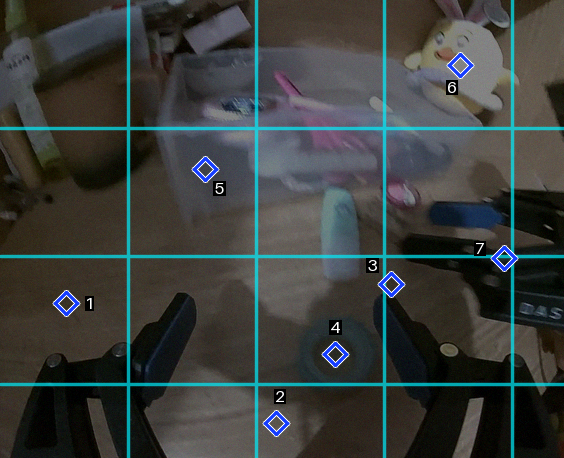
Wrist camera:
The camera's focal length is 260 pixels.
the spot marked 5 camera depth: 6 in
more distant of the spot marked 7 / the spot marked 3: The spot marked 3
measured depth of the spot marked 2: 4 in
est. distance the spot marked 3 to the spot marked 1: 9 in
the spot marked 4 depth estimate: 5 in
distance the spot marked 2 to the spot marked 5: 6 in
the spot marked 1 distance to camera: 5 in
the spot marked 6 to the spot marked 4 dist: 16 in
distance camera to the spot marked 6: 10 in
